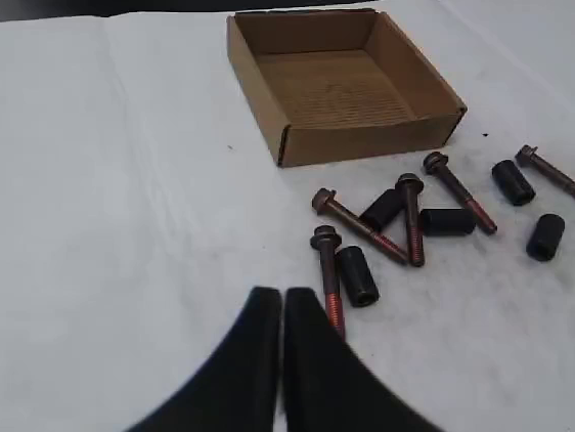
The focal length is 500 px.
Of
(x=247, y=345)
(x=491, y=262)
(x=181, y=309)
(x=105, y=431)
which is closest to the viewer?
(x=247, y=345)

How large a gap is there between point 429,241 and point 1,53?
0.369 m

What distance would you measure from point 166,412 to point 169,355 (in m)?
0.207

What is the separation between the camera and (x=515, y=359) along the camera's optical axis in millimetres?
298

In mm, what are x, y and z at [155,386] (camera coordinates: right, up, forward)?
(-65, -84, 254)

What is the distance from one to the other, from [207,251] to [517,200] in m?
0.232

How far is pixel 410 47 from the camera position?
1.448 ft

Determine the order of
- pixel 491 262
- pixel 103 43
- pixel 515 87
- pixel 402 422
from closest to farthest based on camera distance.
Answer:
pixel 402 422, pixel 491 262, pixel 103 43, pixel 515 87

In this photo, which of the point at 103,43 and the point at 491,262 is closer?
the point at 491,262

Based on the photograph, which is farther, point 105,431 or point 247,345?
point 105,431

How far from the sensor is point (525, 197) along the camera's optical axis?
37.8cm

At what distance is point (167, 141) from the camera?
37.2 centimetres

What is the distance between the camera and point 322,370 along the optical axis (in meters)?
0.082

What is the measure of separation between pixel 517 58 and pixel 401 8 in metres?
0.138

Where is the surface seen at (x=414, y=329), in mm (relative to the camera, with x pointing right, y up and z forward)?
(74, -65, 301)

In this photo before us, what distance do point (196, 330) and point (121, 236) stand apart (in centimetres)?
7.9

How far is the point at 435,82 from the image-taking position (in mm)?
415

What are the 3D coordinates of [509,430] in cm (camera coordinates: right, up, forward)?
(11.4, -11.0, 27.1)

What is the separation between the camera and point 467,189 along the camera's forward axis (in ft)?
1.276

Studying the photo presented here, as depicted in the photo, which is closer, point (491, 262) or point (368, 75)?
point (491, 262)

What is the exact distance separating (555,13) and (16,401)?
69.2 cm

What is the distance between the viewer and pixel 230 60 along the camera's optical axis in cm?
44.4

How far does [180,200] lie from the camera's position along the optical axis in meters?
0.336
